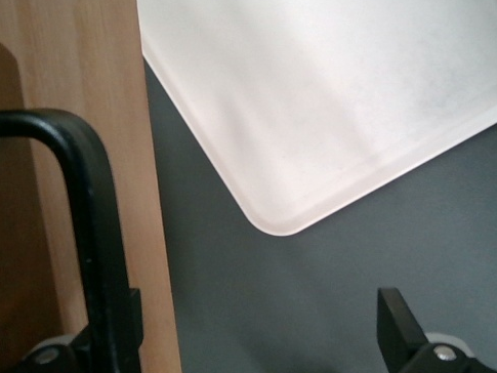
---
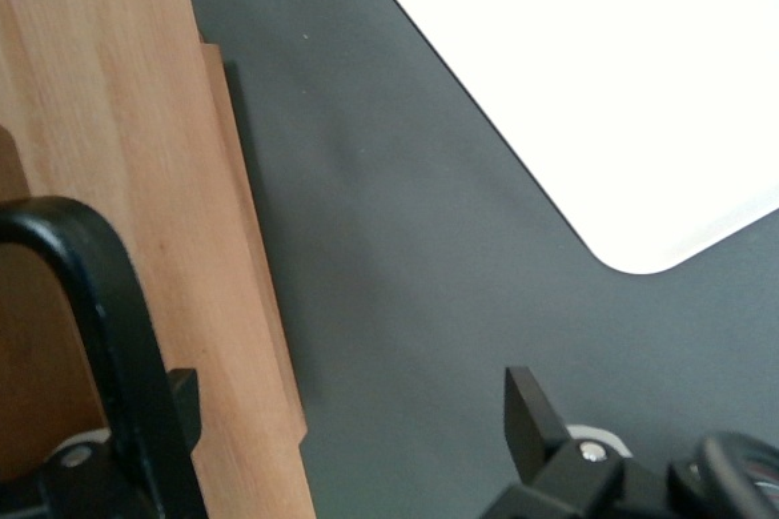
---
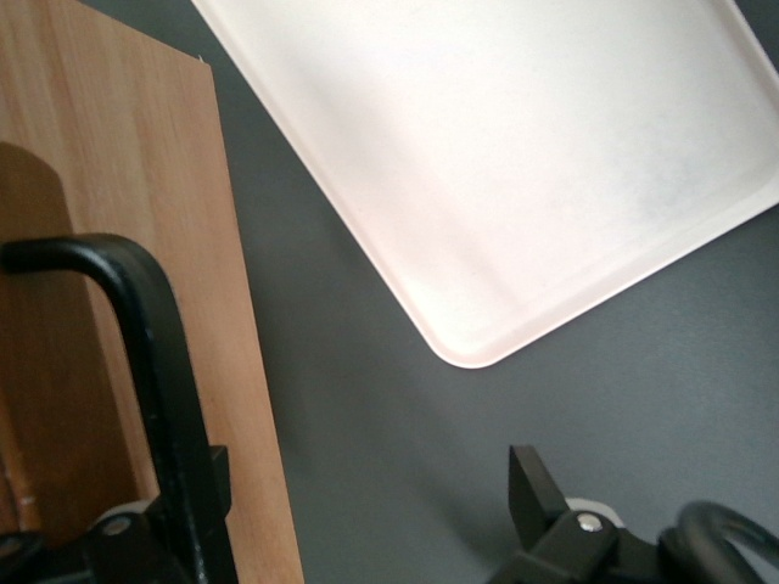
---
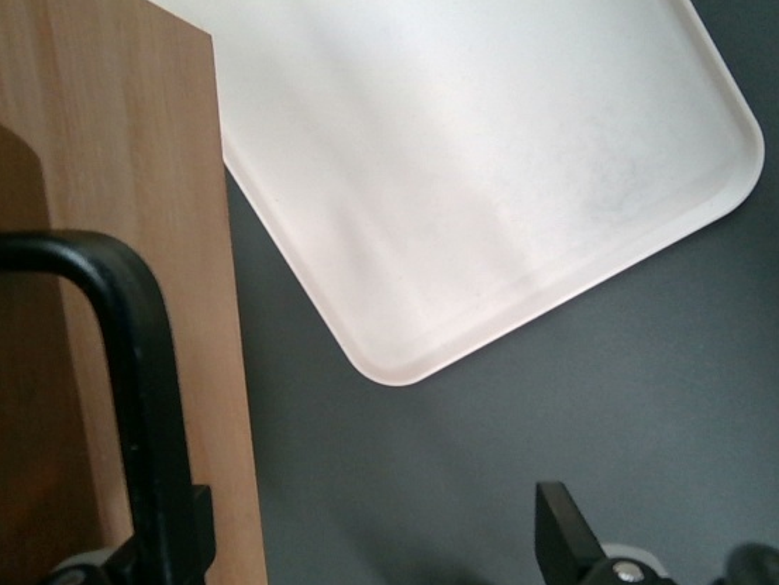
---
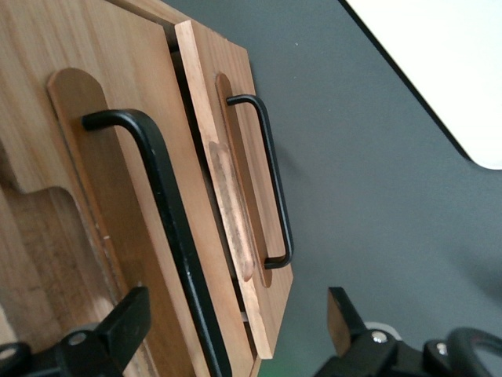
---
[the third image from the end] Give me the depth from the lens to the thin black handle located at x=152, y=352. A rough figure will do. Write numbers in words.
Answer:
Ten centimetres
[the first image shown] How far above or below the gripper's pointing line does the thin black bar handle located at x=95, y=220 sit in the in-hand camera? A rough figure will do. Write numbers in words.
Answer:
Up by four centimetres
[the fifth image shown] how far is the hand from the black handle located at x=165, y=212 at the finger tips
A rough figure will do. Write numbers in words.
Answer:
Six centimetres
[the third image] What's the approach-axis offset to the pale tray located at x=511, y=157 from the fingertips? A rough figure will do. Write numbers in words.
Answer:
Eighteen centimetres
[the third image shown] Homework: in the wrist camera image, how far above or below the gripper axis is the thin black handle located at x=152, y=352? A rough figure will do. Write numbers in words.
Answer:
Up by five centimetres
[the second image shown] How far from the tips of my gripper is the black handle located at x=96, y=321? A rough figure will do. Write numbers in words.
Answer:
Eight centimetres
